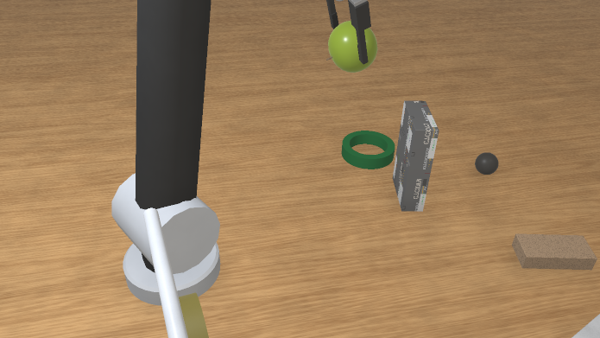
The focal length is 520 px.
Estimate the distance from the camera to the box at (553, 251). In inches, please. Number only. 31.0
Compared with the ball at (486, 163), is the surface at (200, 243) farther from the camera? No
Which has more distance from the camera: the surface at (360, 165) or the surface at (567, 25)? surface at (567, 25)
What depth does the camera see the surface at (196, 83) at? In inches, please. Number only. 23.7
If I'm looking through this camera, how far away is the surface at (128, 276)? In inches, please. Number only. 28.5
